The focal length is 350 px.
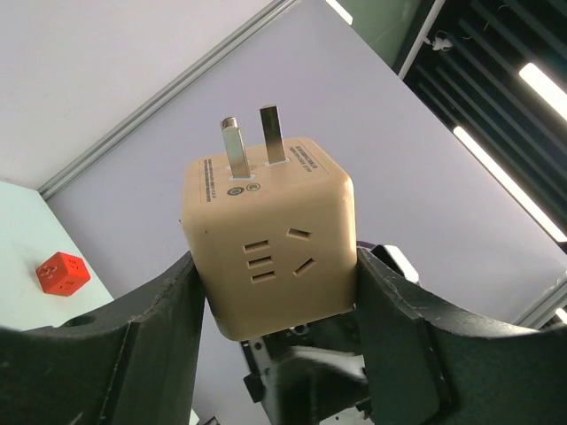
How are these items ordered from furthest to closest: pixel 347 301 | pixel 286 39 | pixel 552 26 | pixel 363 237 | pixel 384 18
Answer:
pixel 384 18 → pixel 552 26 → pixel 286 39 → pixel 363 237 → pixel 347 301

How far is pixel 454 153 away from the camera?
891 millimetres

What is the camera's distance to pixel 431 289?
851mm

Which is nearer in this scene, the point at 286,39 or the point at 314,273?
the point at 314,273

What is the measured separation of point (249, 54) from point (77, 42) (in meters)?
0.44

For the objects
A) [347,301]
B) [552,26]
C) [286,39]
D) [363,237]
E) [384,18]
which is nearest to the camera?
[347,301]

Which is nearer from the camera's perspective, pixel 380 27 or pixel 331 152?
pixel 331 152

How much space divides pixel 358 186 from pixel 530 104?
8.340ft

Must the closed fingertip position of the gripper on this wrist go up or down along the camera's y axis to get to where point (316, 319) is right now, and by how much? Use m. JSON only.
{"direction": "down", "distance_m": 0.023}

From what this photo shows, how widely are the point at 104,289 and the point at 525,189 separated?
3.35 meters

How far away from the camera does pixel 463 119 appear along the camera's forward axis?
3136mm

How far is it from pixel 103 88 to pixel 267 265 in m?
0.83

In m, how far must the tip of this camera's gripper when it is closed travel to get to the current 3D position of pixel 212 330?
0.79

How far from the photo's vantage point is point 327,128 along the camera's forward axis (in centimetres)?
91.5

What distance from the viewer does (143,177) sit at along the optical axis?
0.92 meters

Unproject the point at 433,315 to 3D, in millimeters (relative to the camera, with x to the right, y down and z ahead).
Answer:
(33, 23, 77)

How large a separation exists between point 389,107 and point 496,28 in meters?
2.25

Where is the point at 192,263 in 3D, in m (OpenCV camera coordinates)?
(-0.033, 0.017, 0.122)

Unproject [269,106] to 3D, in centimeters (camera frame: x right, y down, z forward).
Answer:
(-0.6, -3.8, 12.2)

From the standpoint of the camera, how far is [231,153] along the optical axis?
12.1 cm

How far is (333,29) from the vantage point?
0.95 meters

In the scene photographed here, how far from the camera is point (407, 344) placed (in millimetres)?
80

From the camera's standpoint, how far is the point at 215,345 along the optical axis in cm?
86.0

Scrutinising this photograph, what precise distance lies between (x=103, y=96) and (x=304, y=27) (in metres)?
0.56

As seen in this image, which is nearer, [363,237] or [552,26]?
[363,237]

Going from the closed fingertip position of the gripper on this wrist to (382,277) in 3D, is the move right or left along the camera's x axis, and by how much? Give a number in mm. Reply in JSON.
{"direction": "right", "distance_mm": 32}

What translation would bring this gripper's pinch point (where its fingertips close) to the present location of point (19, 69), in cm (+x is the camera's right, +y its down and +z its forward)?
(-47.1, -27.6, 45.7)
